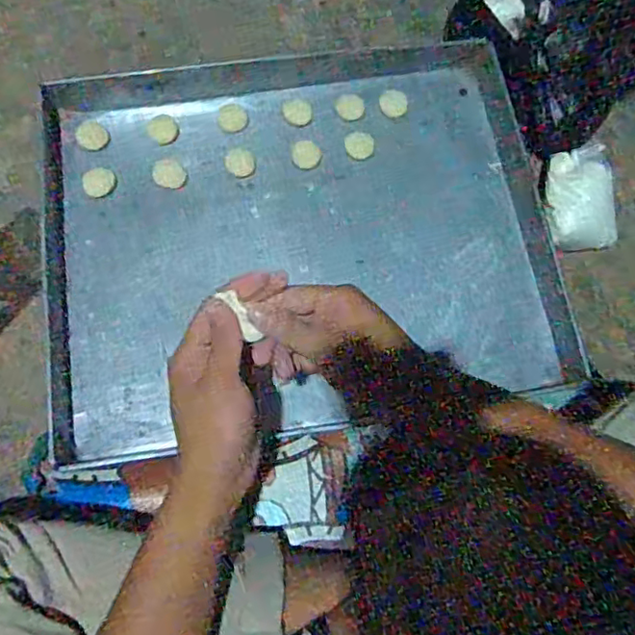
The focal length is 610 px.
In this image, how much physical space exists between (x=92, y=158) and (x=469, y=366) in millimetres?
467

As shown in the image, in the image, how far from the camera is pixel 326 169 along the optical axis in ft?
2.276

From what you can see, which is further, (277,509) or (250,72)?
(250,72)

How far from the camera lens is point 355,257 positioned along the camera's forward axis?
2.199 feet

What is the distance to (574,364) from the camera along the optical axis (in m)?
0.630

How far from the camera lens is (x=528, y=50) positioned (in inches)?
28.84

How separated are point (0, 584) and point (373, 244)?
0.464 metres

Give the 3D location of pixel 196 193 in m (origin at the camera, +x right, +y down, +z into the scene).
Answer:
(-0.135, -0.138, 0.681)

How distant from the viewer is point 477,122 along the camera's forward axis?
2.334ft

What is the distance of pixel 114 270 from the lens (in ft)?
2.106

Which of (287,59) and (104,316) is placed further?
(287,59)

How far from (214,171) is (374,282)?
22.1 centimetres

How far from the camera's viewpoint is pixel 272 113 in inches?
27.63

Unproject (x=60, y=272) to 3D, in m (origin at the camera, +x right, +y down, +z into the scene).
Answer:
(-0.263, -0.046, 0.622)

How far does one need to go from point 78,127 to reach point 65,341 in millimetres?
245

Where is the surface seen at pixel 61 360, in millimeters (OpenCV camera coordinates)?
(-251, 42, 596)

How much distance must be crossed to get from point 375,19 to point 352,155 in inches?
7.86

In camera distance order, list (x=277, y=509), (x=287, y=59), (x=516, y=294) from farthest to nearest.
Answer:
(x=287, y=59)
(x=516, y=294)
(x=277, y=509)

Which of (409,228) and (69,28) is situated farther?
(69,28)

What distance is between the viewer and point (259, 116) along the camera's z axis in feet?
2.295

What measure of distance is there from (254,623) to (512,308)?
402mm

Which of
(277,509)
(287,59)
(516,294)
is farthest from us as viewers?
(287,59)

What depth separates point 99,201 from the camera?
661 mm
